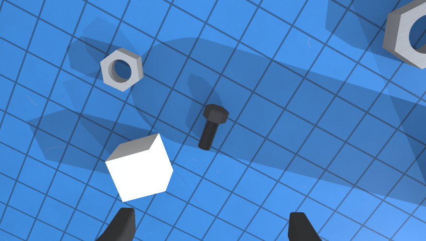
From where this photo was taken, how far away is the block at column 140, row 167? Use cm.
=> I'd say 25.0 cm.
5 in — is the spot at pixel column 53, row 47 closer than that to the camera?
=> No
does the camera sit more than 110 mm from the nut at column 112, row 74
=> Yes
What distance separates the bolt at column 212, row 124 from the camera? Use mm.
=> About 259 mm.
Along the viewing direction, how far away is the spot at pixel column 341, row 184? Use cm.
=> It's 28.1 cm away.
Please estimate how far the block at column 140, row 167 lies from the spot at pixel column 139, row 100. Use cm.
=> ~5.3 cm
